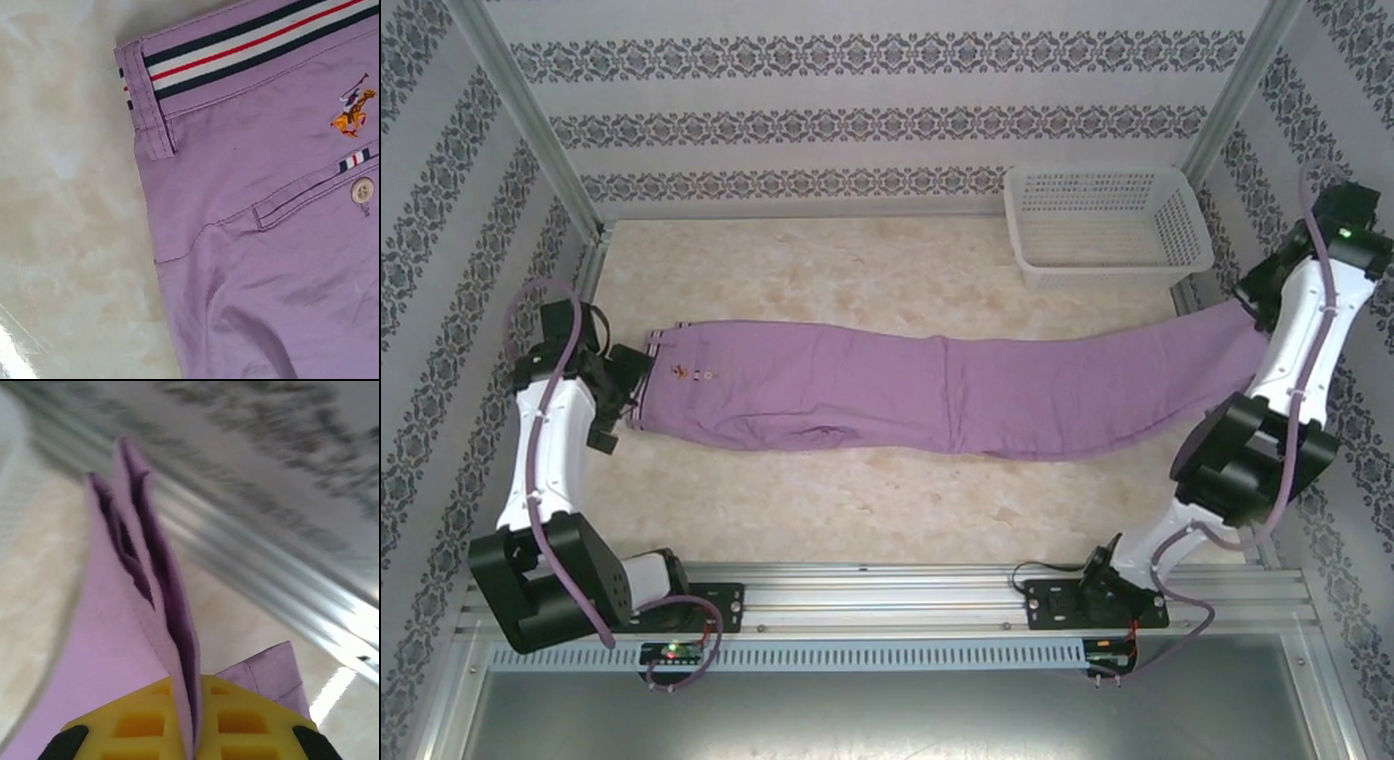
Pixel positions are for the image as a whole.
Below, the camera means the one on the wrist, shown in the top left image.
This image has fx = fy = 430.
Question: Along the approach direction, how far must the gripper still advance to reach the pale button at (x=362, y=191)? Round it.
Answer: Approx. 5 inches

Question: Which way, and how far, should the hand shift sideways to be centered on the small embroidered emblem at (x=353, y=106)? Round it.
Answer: 3 inches to the right

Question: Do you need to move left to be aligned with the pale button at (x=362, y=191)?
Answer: No

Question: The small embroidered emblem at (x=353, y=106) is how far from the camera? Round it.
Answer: Approx. 9 inches

